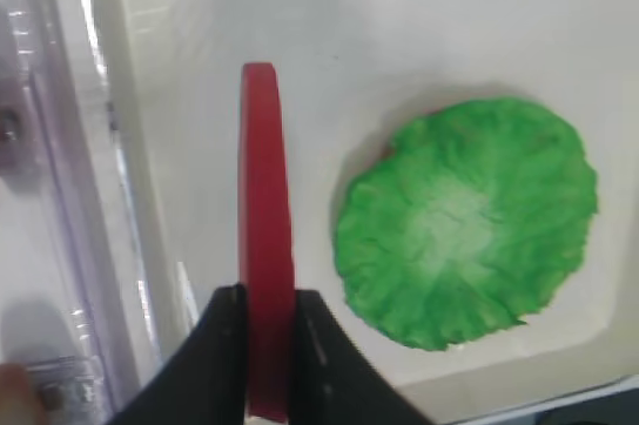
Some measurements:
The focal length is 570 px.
The estimated width of the lettuce is 12 cm.
The Euclidean distance from the lettuce near (465,220) to the tomato slice near (266,233) measures 17 cm.
The estimated depth of the tomato slice from the camera is 10 cm.
